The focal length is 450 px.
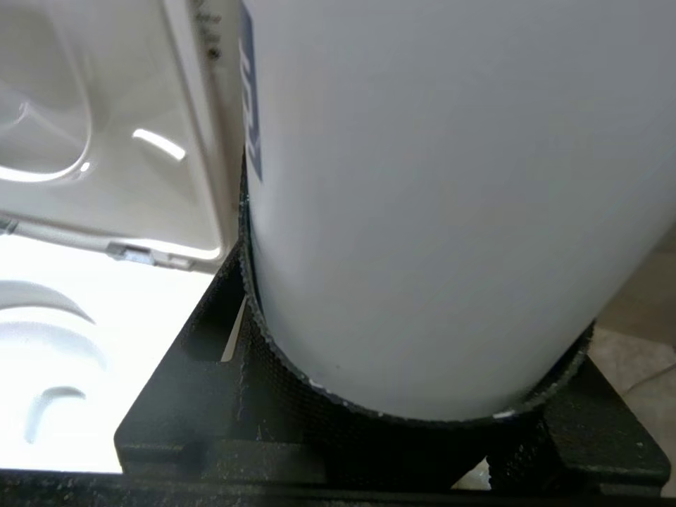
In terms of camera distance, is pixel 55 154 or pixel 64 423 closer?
pixel 55 154

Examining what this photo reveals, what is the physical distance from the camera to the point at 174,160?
14.70 inches

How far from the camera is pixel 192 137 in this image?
13.84 inches

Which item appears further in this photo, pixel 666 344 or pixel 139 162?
pixel 666 344

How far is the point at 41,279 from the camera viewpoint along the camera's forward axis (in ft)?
1.59

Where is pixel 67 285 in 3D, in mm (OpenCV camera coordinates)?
(-300, 35, 484)

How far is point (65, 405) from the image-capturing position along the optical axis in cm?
60.1

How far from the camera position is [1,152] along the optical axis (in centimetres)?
40.0

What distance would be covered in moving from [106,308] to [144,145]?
0.21m

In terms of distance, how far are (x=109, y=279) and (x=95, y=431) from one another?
20.0 centimetres

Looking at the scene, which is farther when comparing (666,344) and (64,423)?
(666,344)

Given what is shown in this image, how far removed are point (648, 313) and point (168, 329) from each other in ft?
3.07

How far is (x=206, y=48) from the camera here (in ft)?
1.09

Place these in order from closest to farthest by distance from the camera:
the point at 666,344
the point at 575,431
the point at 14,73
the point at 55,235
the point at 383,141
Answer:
the point at 383,141, the point at 575,431, the point at 14,73, the point at 55,235, the point at 666,344

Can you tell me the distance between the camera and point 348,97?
0.04m

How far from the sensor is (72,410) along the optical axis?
0.60 meters

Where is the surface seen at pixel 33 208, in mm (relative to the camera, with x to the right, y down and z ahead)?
(-320, -47, 458)

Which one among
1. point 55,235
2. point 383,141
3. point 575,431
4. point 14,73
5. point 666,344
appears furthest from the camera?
point 666,344

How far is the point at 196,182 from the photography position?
39.3 centimetres

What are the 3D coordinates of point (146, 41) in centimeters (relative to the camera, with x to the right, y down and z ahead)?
(-12.4, -13.7, 28.5)

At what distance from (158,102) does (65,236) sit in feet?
0.85

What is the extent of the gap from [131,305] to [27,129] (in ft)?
0.65

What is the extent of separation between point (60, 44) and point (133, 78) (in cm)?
5.0
